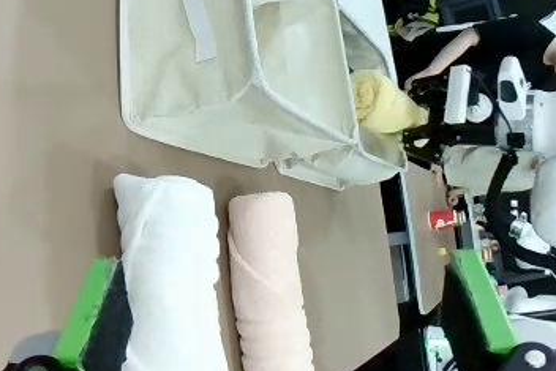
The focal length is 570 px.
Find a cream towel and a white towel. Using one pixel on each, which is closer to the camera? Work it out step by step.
Cream towel: at (267, 292), depth: about 55.3 cm
White towel: at (171, 308), depth: about 38.8 cm
Depths: 38.8 < 55.3
Answer: white towel
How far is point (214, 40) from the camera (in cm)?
47.5
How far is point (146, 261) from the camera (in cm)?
39.9
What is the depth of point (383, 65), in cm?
101.3
